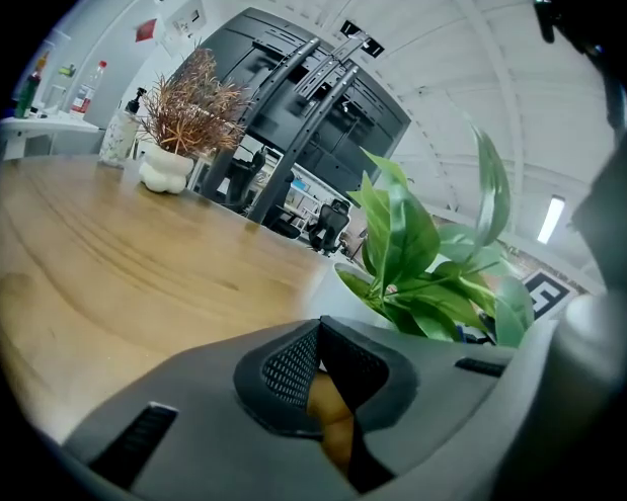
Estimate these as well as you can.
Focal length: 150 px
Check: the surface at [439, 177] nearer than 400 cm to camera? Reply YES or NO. YES
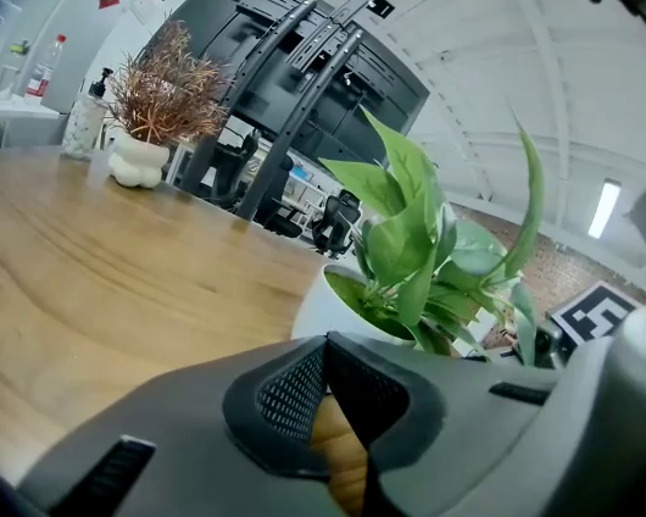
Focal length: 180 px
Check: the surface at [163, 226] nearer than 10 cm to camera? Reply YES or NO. NO
